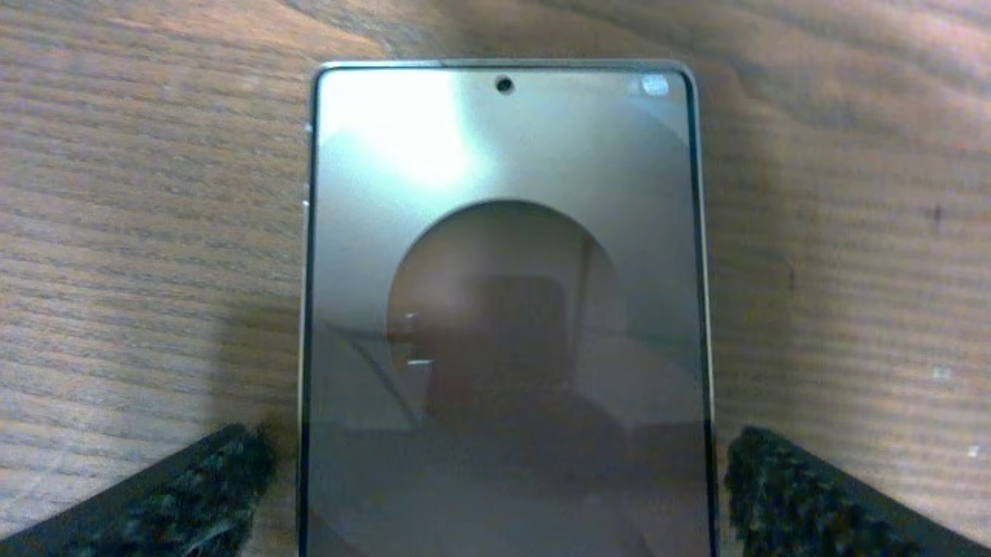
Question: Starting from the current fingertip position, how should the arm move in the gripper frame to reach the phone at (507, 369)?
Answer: Right 0.2 centimeters, up 1.1 centimeters and forward 1.3 centimeters

